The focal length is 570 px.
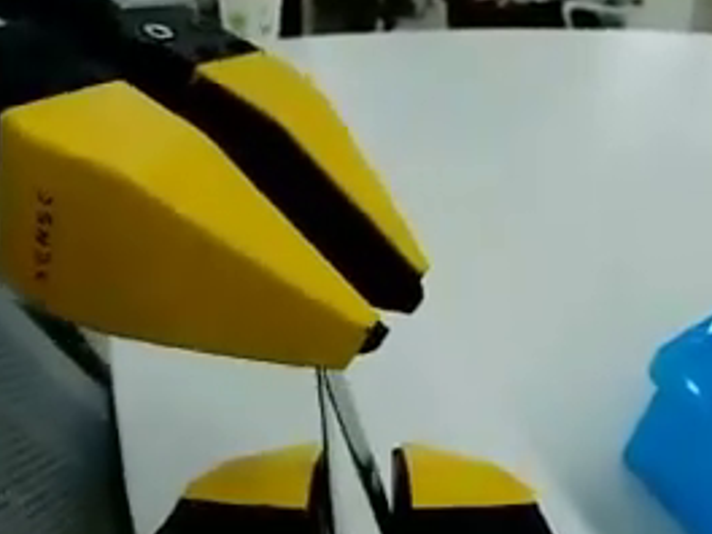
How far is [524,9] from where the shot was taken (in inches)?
74.38

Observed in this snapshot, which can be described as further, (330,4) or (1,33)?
(330,4)

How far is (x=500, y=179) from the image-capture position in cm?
37.2

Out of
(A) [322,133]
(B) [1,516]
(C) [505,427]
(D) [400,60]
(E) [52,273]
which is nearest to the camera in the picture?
(E) [52,273]

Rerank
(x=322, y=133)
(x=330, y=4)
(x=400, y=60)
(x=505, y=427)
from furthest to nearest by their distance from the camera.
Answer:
(x=330, y=4), (x=400, y=60), (x=505, y=427), (x=322, y=133)

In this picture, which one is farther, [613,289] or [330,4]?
[330,4]

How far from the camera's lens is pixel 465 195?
0.352m

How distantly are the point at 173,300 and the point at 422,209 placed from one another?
28.3cm

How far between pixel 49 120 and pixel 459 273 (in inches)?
9.86

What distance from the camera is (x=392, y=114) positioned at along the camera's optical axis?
45.3 cm

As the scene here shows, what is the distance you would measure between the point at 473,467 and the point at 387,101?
0.417 m

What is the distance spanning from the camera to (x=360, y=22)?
2.467 metres

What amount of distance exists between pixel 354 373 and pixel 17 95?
19.0 cm

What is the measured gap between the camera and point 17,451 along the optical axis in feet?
0.511

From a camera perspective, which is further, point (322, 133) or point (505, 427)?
point (505, 427)

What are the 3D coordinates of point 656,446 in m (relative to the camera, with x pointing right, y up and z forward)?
(0.106, -0.068, 0.177)

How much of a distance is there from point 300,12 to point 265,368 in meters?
0.732

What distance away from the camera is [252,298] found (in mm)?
63

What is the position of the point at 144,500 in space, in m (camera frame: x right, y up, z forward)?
(-0.072, -0.083, 0.177)

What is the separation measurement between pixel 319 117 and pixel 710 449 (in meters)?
0.161

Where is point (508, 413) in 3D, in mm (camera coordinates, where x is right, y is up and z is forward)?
(60, -60, 217)

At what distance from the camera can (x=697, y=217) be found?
0.341 metres

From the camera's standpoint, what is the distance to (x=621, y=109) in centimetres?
49.9
